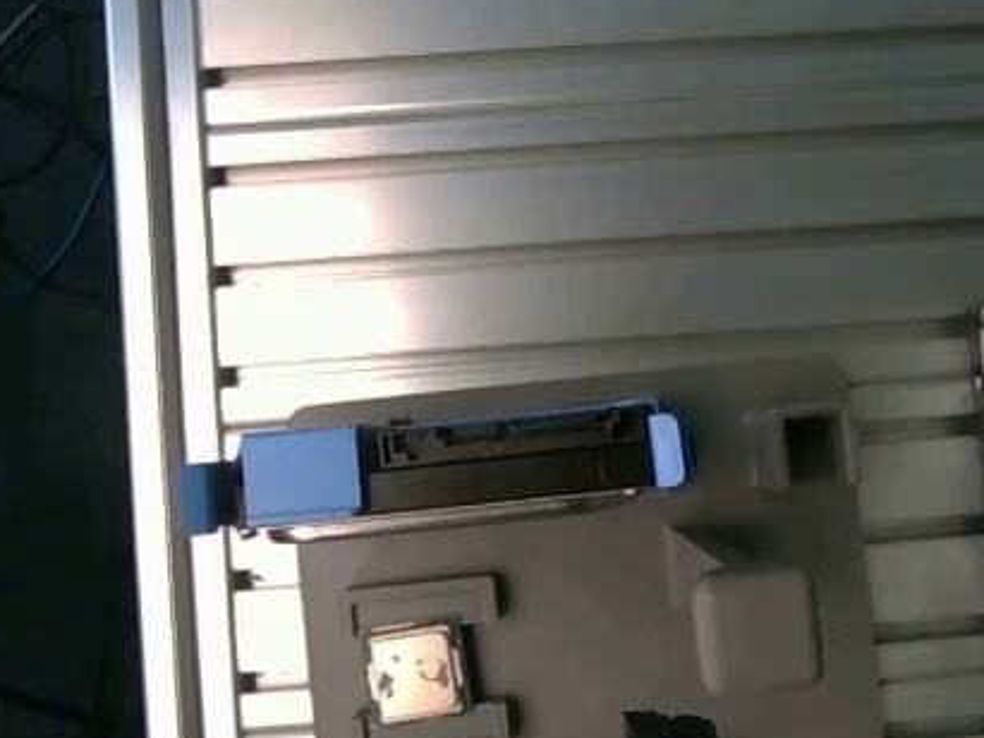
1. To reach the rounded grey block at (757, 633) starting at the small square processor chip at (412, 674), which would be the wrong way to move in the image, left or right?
left
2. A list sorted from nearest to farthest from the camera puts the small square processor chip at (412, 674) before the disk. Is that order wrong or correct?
wrong
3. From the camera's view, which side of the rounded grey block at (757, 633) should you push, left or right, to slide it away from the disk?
left
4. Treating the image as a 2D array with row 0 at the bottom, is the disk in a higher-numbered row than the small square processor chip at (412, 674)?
yes
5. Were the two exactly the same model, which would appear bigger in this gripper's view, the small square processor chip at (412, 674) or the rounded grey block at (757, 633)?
the rounded grey block
